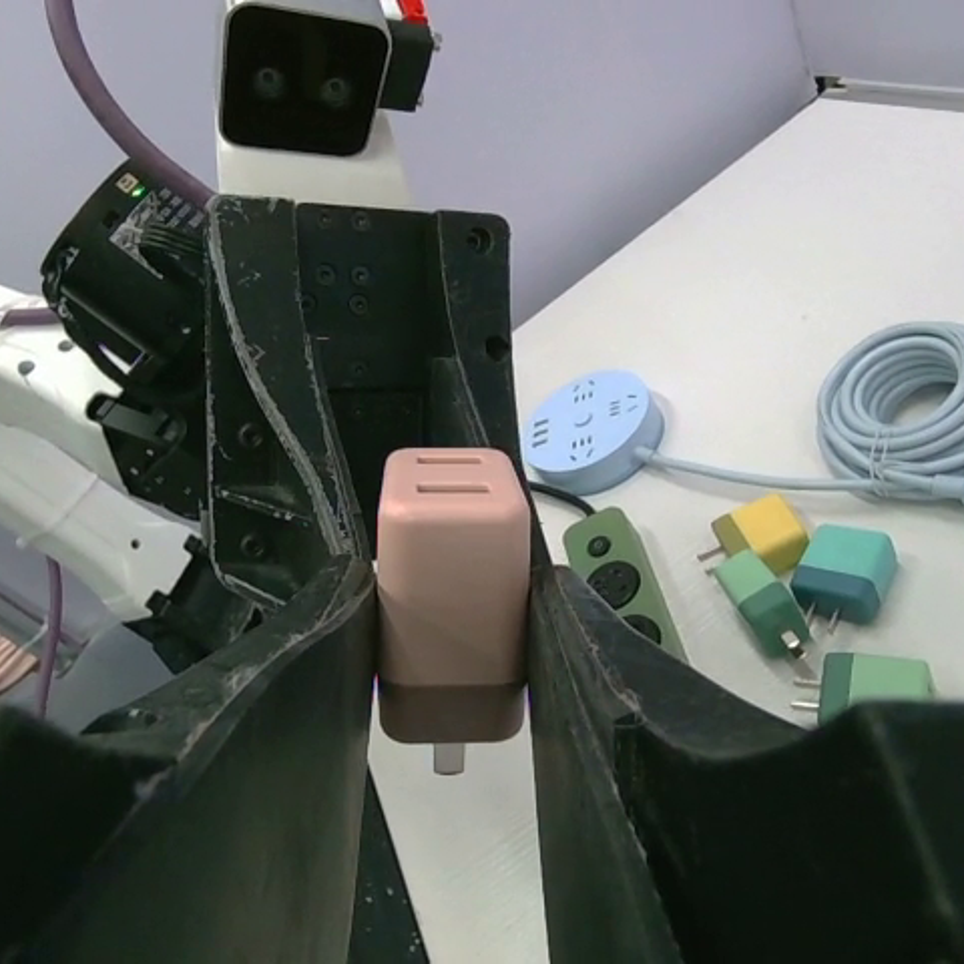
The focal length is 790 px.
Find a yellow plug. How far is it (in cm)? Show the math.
Location: (764, 527)
Opposite edges: (716, 520), (808, 541)
Apparent span = √((808 − 716)² + (541 − 520)²) = 94 px
True span ≈ 5.3 cm
Distance = focal length × true span / apparent span = 790 × 5.3 / 94 = 44.5 cm
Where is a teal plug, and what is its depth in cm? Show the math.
Location: (844, 577)
Opposite edges: (826, 615), (865, 531)
Apparent span = √((865 − 826)² + (615 − 531)²) = 93 px
True span ≈ 5.0 cm
Distance = focal length × true span / apparent span = 790 × 5.0 / 93 = 42.5 cm
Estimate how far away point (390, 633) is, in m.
0.13
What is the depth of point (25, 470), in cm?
47.0
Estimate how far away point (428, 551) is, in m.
0.13
